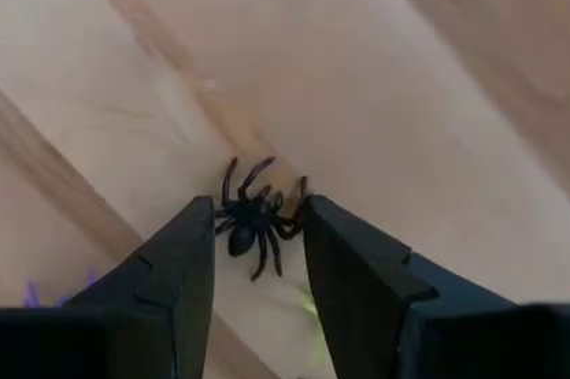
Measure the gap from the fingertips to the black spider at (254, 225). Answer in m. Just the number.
0.009
